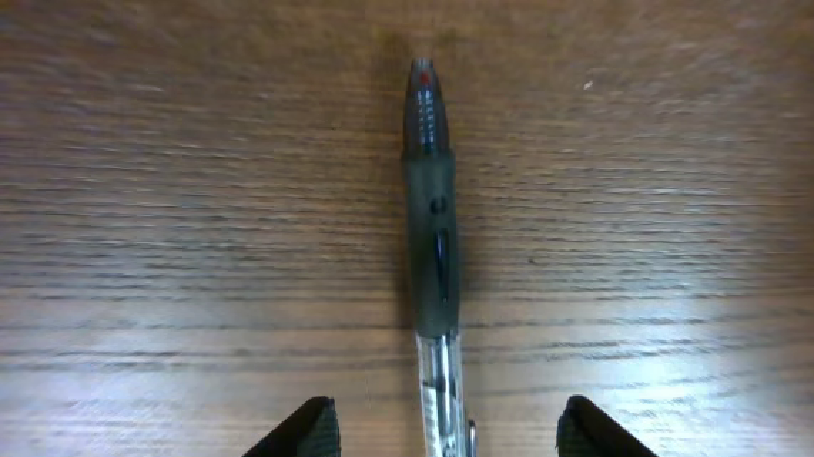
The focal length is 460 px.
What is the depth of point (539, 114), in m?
0.098
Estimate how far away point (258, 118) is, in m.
0.093
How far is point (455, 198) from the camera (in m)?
0.103
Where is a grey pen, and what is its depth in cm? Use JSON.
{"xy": [429, 168], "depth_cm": 9.5}
